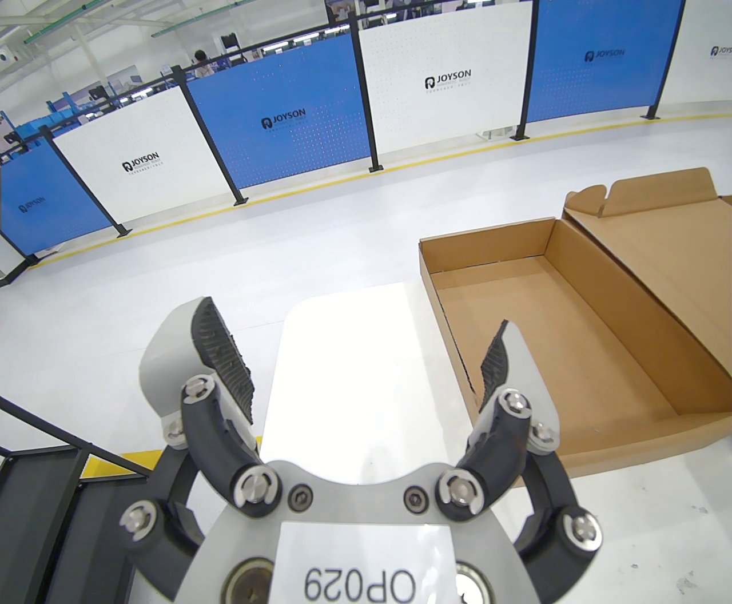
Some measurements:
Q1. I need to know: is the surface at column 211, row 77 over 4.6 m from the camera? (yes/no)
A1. no

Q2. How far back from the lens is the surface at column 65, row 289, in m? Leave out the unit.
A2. 2.21

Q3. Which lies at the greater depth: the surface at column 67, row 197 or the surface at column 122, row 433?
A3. surface at column 67, row 197

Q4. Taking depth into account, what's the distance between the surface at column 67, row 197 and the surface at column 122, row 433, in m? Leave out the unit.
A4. 2.83

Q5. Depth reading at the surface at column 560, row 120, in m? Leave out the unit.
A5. 2.53

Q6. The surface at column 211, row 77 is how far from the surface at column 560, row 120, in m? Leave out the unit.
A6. 3.18

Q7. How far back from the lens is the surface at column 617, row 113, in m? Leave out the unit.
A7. 2.44

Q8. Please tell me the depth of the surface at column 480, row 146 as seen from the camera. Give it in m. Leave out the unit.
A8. 2.48

